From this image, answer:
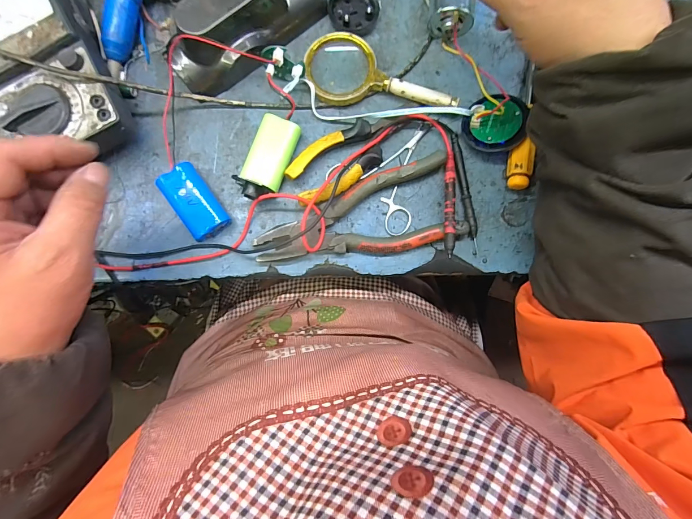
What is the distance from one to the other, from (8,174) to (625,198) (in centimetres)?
36.2

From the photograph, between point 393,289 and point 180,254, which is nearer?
point 180,254

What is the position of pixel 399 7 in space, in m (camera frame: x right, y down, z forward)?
(0.054, -0.252, 0.346)

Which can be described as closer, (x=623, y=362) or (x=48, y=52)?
(x=623, y=362)

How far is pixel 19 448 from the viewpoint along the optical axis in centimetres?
20.1

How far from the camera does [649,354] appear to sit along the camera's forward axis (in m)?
0.239

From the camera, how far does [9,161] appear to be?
0.610ft

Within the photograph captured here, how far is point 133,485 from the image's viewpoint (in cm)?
16.4

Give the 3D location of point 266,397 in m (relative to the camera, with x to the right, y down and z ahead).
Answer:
(-0.047, 0.081, 0.203)

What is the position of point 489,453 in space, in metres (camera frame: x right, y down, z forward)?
(0.062, 0.084, 0.149)

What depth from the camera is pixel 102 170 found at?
0.732 feet

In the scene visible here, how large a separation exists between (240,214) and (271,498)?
24.0cm

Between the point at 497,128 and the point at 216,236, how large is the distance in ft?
0.918

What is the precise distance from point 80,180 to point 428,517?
253 mm

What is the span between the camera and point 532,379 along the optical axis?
0.334 m

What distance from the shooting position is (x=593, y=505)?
159mm

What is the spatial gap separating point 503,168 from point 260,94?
247 millimetres

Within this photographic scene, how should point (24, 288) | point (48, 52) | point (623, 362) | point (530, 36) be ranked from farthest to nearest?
point (48, 52) → point (623, 362) → point (530, 36) → point (24, 288)

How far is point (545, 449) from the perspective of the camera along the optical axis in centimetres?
18.7

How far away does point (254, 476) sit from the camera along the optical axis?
0.162 metres

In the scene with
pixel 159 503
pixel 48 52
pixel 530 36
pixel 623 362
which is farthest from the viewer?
pixel 48 52

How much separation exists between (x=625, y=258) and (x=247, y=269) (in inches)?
11.72

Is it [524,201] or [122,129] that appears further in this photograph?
[524,201]
